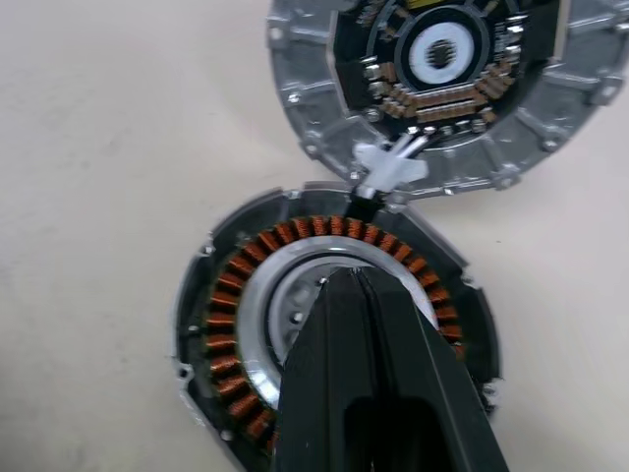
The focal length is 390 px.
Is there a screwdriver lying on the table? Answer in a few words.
No, there isn't one.
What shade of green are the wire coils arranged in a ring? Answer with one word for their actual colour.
Copper
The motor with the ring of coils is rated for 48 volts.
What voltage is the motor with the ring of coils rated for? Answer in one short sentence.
The motor is rated for 48 volts.
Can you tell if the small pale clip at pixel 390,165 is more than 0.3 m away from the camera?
nope
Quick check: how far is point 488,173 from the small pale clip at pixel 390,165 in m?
0.032
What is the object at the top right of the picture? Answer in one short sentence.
It is a grey metal cover with a circuit board inside it.
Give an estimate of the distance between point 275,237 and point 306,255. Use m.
0.012
